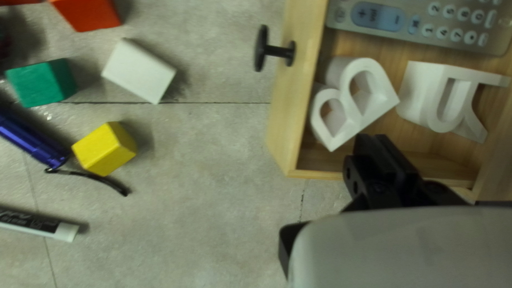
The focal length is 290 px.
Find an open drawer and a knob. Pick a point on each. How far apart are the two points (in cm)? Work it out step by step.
Open drawer: at (286, 120), depth ≈ 19.8 cm
Knob: at (273, 48), depth ≈ 18.9 cm
Gap across the image ≈ 4.8 cm
Depth gap = 19.8 - 18.9 = 0.9 cm
Distance = √(gap across the image² + depth gap²) = √(4.8² + 0.9²) = 4.9 cm
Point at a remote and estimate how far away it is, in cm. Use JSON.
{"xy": [412, 23], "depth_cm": 20.9}
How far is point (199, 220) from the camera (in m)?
0.355
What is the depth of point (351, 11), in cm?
20.3
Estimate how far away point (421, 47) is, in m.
0.241
